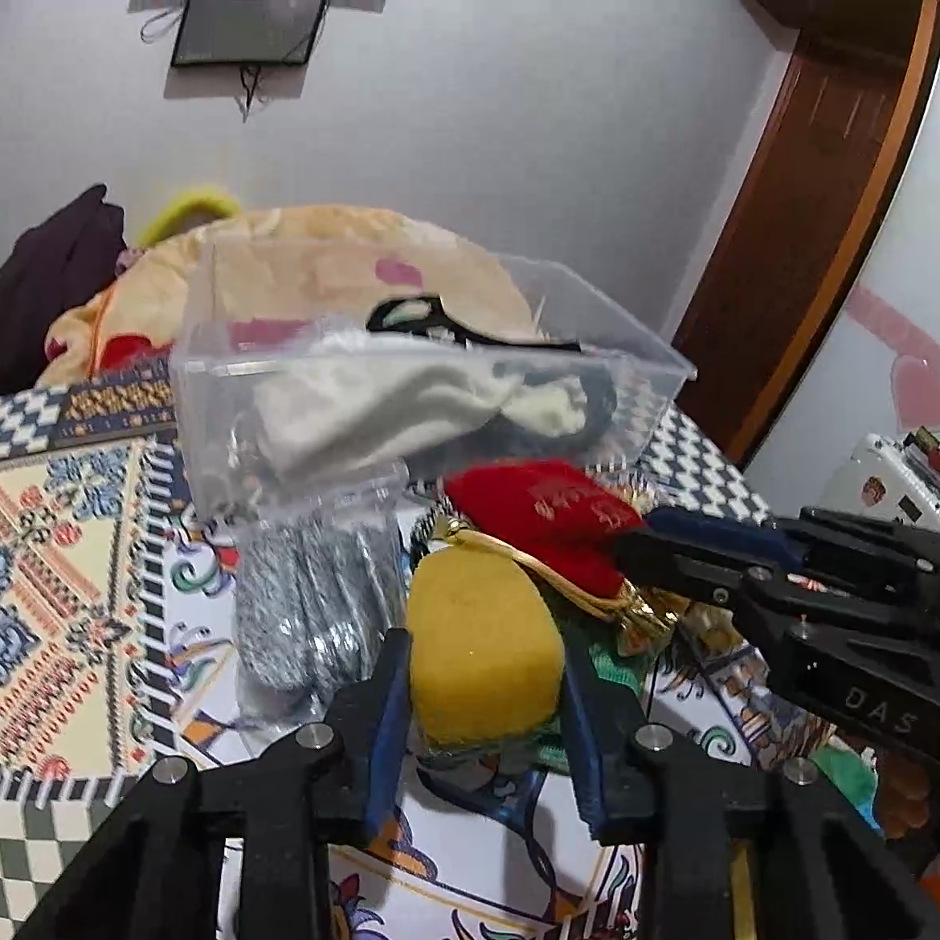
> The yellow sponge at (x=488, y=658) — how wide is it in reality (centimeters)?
Around 3.4 cm, I'd say.
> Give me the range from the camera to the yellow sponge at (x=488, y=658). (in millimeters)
That's 105 mm.
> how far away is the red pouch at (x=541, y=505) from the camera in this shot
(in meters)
Its depth is about 0.162 m.
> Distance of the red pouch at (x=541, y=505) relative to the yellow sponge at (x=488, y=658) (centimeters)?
About 6.8 cm, straight-line.
